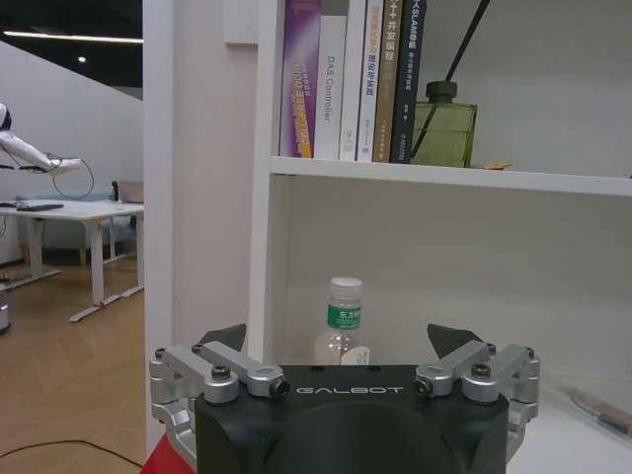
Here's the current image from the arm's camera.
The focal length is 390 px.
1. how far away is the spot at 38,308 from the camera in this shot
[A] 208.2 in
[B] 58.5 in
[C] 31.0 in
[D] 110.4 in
[D] 110.4 in
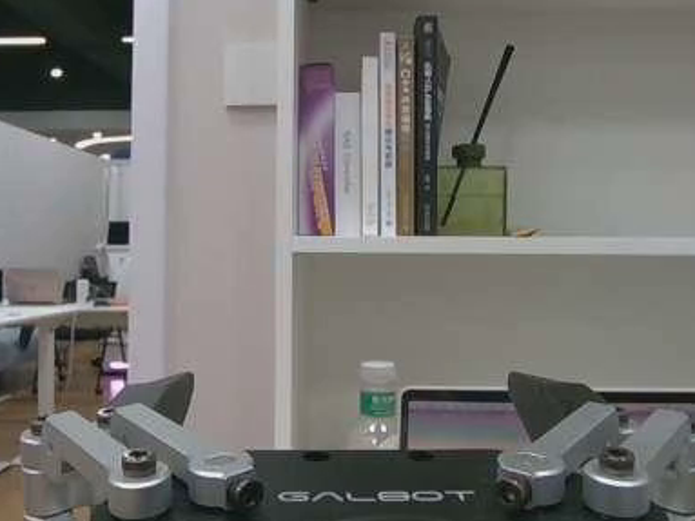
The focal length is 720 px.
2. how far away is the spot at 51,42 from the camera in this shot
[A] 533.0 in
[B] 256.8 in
[B] 256.8 in
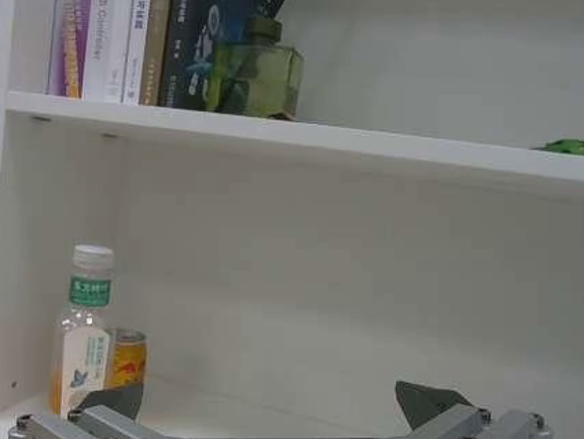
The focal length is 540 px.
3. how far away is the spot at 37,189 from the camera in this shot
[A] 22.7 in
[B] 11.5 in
[A] 22.7 in
